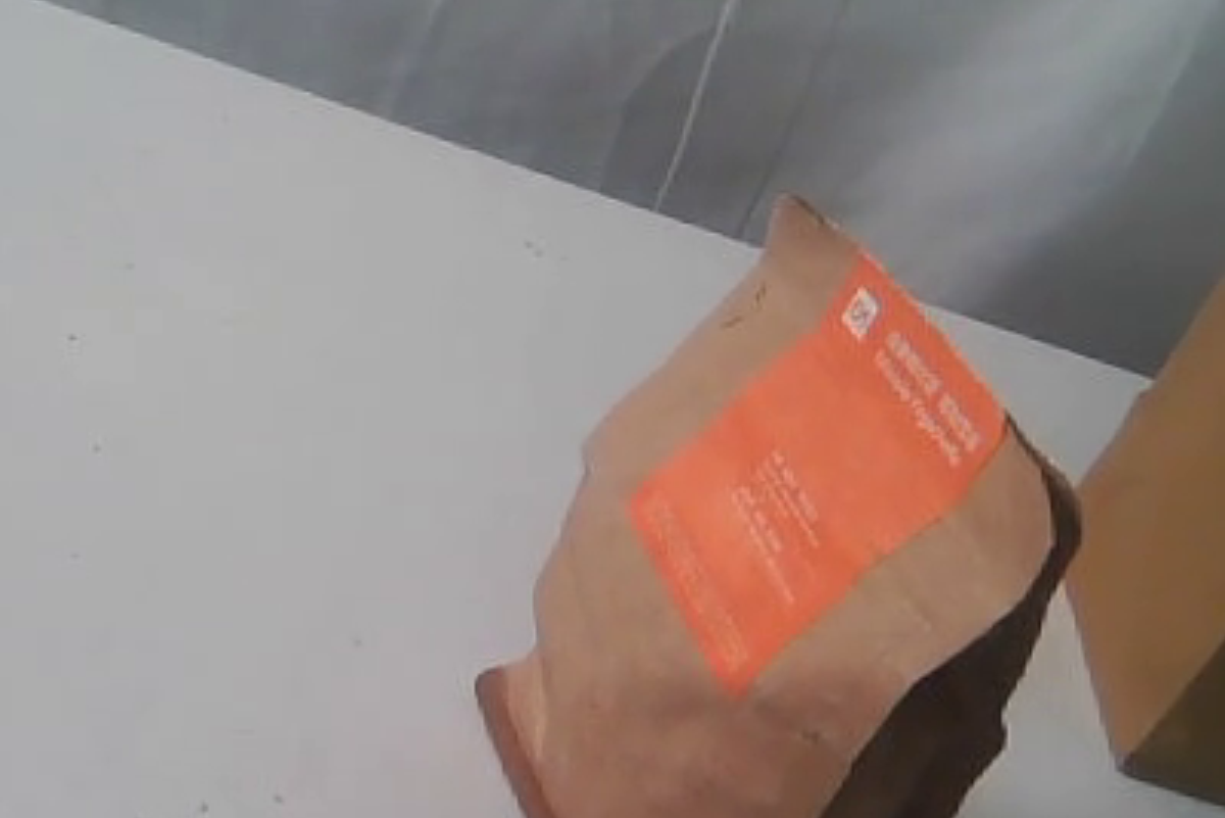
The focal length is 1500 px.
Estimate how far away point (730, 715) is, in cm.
34.0
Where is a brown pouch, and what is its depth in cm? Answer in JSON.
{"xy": [785, 632], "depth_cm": 33.0}
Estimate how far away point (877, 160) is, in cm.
82.9
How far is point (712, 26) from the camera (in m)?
0.794
